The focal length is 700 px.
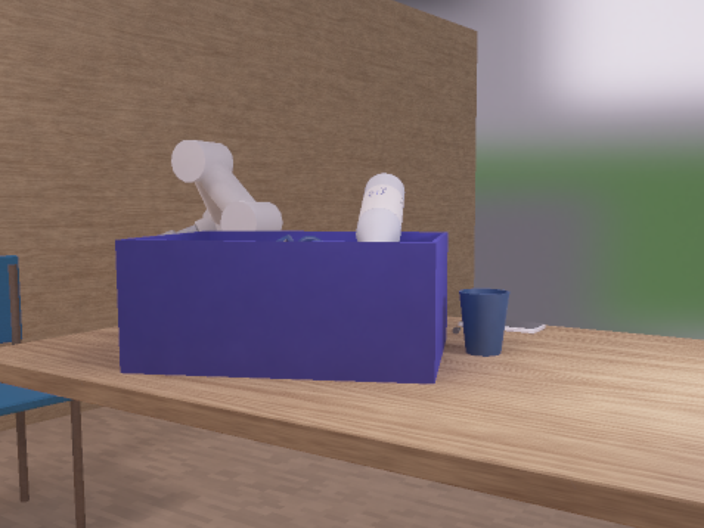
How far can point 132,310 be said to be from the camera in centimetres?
89.6

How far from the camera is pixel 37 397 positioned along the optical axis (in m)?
2.088

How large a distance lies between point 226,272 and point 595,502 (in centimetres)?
51.0

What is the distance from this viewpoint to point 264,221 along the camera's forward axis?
4.484 feet

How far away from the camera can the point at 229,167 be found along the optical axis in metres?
1.456

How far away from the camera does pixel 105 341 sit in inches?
43.97

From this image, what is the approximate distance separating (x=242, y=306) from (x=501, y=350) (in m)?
0.377

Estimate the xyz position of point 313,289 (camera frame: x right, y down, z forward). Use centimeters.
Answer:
(-4.6, 3.2, 85.1)

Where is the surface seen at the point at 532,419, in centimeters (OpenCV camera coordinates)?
(18.0, 15.6, 69.3)

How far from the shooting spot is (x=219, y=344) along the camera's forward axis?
879 mm

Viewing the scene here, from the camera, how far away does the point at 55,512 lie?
237.2cm

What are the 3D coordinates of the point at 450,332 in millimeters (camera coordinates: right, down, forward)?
(165, 115, 1168)

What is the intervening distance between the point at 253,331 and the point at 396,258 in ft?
0.654

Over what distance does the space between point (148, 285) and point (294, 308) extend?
0.189 m

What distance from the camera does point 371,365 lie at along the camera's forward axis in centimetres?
84.6

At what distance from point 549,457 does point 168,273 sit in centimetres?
51.6

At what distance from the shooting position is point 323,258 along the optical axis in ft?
2.773
